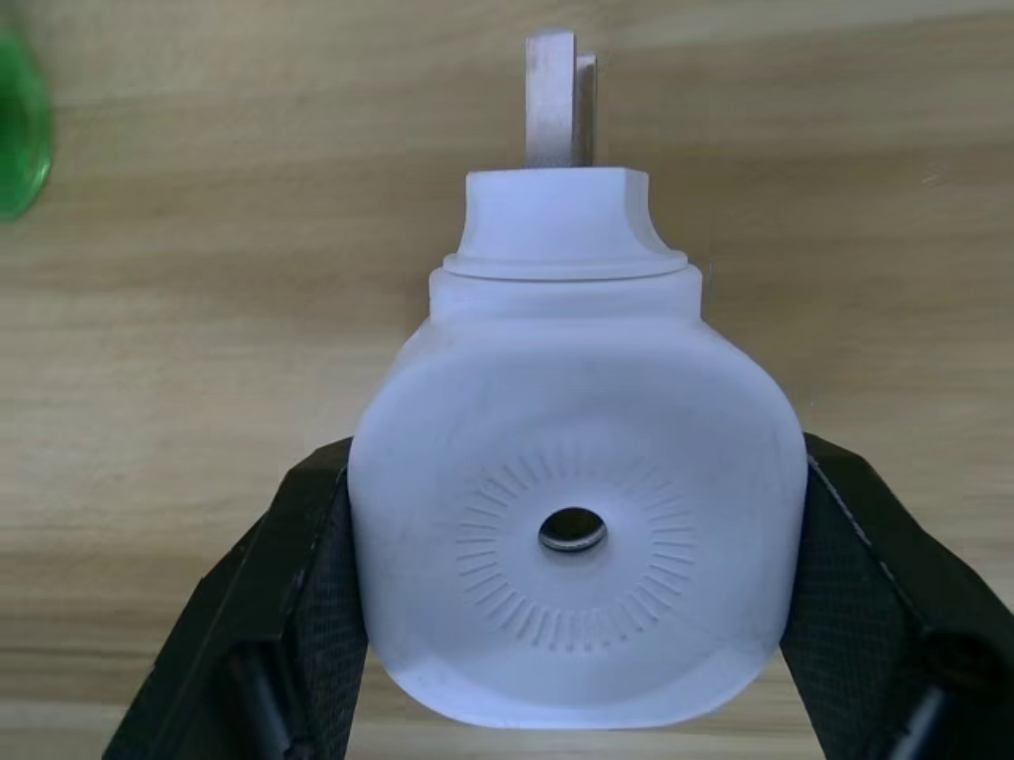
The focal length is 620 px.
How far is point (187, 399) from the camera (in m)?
0.123
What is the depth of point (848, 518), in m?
0.068
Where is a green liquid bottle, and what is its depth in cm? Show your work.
Pixel: (26, 119)
Edges: (26, 48), (26, 209)
Size in the image = 209 − 48 = 161 px
Physical size ≈ 2.8 cm
Distance from the camera = focal length × physical size / size in the image = 620 × 2.8 / 161 = 10.8 cm
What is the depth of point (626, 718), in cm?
8.6
